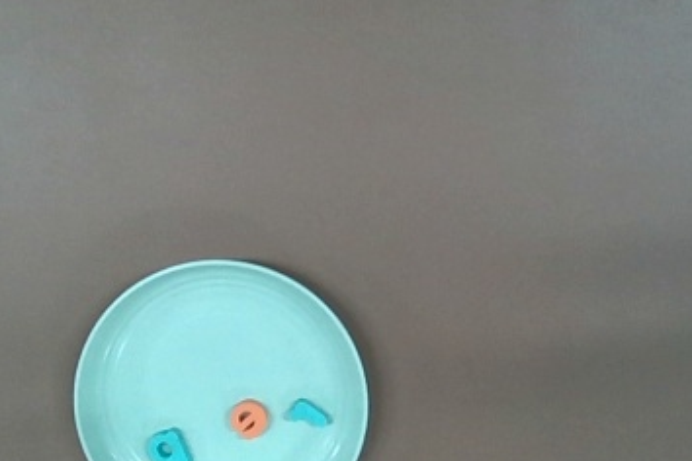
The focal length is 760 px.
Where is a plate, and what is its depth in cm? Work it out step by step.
Location: (212, 346)
Edges: (75, 402), (366, 402)
Apparent size = 366 - 75 = 291 px
True size ≈ 19.6 cm
Depth = focal length * true size / apparent size = 760 * 19.6 / 291 = 51.2 cm
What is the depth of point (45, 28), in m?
0.50
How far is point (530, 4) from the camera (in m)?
0.49
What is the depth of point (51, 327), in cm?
52.8
